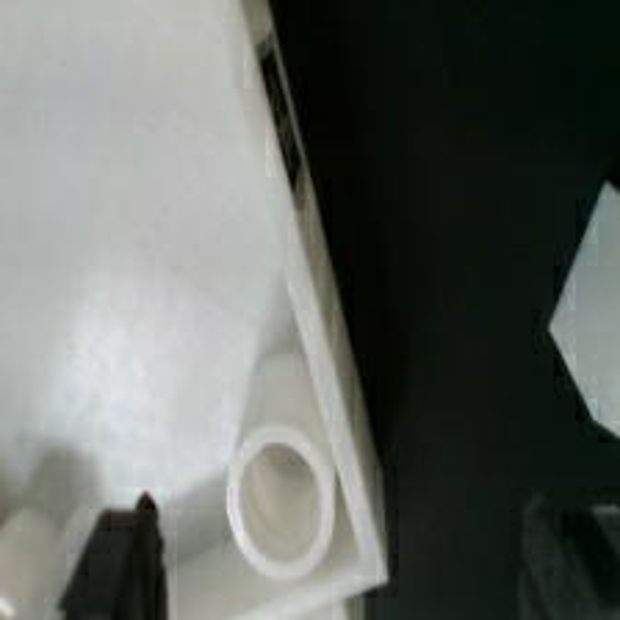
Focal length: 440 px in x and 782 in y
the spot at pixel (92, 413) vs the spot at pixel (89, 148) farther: the spot at pixel (92, 413)
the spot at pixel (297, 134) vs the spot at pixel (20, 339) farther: the spot at pixel (20, 339)
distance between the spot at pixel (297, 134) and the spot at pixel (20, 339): 11 centimeters
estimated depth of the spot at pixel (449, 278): 14 centimeters
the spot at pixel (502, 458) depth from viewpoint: 16 centimeters
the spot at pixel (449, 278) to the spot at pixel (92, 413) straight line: 13 centimeters
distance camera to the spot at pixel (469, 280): 14 centimeters
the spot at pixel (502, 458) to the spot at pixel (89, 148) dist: 15 centimeters
